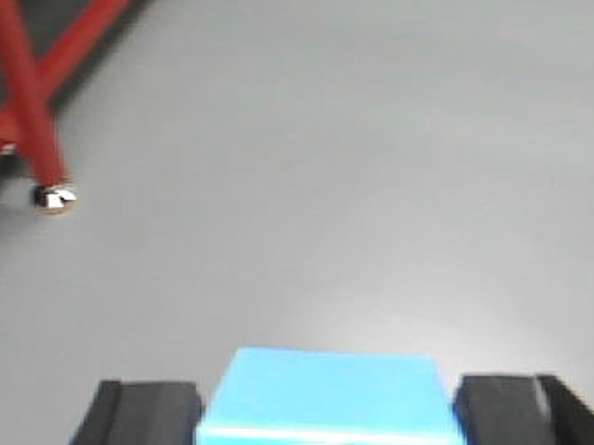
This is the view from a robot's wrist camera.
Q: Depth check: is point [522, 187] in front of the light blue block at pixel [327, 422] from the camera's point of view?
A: no
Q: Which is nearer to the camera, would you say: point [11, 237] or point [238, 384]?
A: point [238, 384]
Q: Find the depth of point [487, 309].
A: 58 in
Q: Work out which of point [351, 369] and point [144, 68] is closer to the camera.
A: point [351, 369]
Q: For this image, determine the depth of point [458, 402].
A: 5 in
